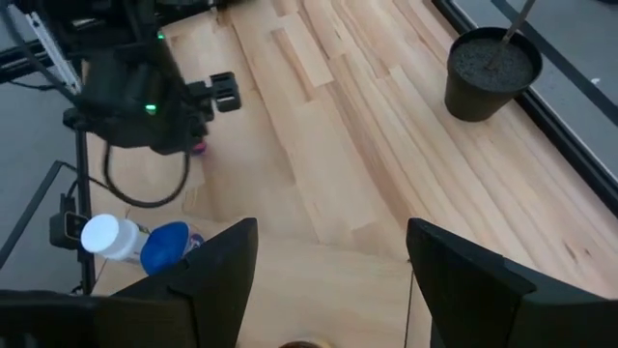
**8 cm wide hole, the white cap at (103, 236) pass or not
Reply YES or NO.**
YES

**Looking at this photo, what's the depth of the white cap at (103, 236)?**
Roughly 342 mm from the viewpoint.

